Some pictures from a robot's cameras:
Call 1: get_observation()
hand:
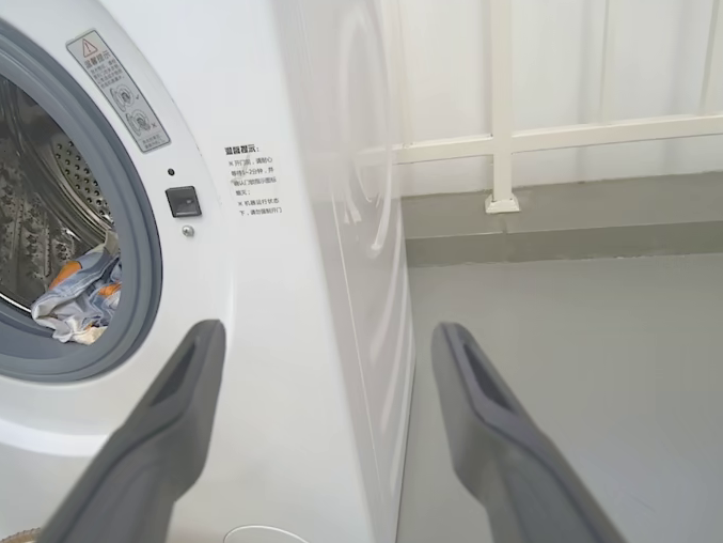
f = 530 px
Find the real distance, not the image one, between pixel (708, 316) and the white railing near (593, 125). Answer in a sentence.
The vector from pixel (708, 316) to the white railing near (593, 125) has a length of 45.2 centimeters.
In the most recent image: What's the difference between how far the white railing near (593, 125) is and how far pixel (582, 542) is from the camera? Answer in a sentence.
Along the optical axis, the white railing near (593, 125) is offset behind pixel (582, 542) by 107.4 centimeters.
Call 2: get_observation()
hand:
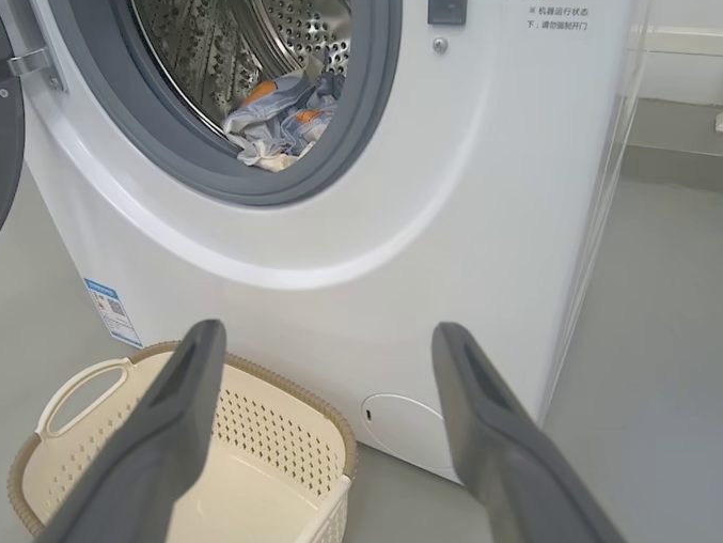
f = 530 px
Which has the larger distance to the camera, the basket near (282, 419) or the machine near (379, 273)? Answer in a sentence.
Of the pair the basket near (282, 419) and the machine near (379, 273), the one farther out is the basket.
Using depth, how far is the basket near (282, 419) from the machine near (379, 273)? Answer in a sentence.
From the basket near (282, 419) to the machine near (379, 273) it is 21.0 centimeters.
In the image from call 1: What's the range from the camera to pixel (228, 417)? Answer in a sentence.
Looking through the camera, pixel (228, 417) is about 41.8 centimeters away.
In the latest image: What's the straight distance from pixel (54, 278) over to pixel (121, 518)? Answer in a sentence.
The vector from pixel (54, 278) to pixel (121, 518) has a length of 98.0 centimeters.
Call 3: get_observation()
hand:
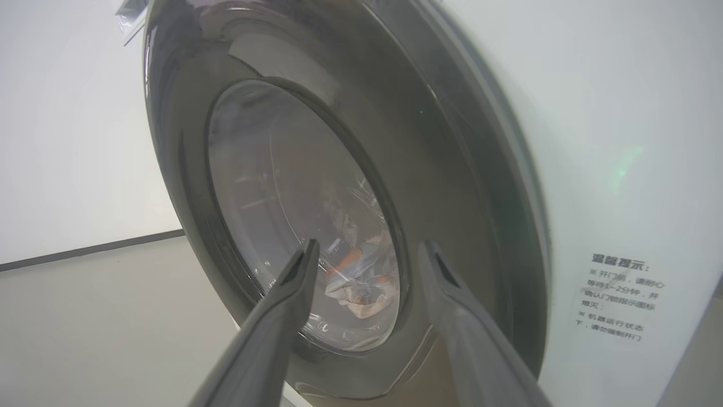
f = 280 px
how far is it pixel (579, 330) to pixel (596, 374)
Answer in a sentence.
In the real scene, pixel (579, 330) and pixel (596, 374) are separated by 2.7 centimeters, point to point.
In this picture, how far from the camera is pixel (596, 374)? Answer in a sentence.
As far as I can tell, pixel (596, 374) is 13.9 centimeters from the camera.
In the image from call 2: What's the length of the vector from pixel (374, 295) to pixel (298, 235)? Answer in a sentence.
Going straight from pixel (374, 295) to pixel (298, 235) covers 8.8 centimeters.
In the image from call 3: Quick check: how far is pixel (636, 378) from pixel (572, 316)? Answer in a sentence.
As the crow flies, pixel (636, 378) to pixel (572, 316) is 3.9 centimeters.
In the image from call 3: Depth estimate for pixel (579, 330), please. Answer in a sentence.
Pixel (579, 330) has a depth from the camera of 13.7 centimeters.
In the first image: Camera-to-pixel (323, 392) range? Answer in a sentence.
Pixel (323, 392) is at a depth of 38.9 centimeters.
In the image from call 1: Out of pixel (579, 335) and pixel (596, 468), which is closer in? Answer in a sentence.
Between pixel (579, 335) and pixel (596, 468), the one closer to the camera is pixel (596, 468).
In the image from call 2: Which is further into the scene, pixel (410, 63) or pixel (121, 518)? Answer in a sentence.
Of pixel (410, 63) and pixel (121, 518), the one farther from the camera is pixel (410, 63).
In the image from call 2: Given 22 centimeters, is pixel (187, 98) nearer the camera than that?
No.
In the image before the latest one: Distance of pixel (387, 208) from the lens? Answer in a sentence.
Looking through the camera, pixel (387, 208) is about 39.5 centimeters away.
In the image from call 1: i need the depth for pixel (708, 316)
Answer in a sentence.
The camera is separated from pixel (708, 316) by 90.4 centimeters.
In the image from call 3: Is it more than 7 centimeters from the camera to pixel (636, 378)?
Yes.
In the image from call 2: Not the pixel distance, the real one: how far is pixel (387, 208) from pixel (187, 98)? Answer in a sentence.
Between pixel (387, 208) and pixel (187, 98), the distance is 27.3 centimeters.
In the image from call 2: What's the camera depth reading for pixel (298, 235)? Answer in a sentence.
Looking through the camera, pixel (298, 235) is about 45.6 centimeters away.
